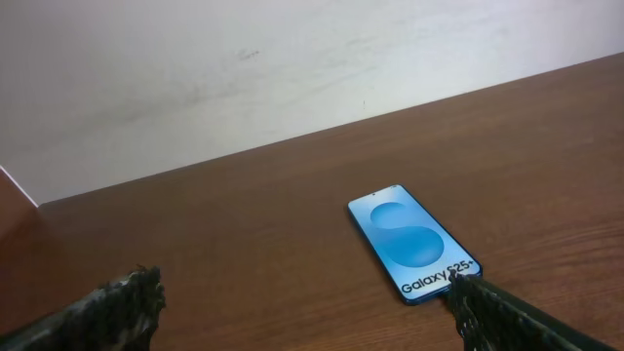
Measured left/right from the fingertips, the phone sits 10 cm to the right.
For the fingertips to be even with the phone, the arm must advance 17 cm.
